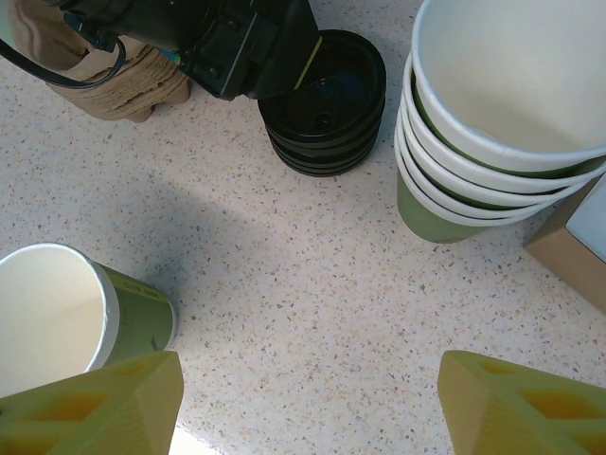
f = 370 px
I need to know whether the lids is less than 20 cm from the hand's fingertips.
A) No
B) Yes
A) No
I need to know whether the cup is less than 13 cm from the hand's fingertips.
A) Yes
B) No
B) No
